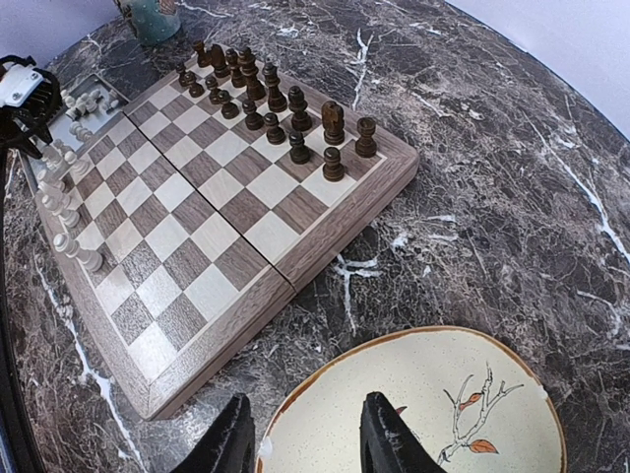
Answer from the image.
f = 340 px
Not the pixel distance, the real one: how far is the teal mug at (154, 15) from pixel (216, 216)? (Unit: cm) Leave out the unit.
37.0
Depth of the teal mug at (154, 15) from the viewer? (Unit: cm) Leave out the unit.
38.5
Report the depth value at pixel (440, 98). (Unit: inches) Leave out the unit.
12.1
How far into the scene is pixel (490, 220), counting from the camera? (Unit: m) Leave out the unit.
0.247
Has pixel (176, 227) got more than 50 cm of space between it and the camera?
No
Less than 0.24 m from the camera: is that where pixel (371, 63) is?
No
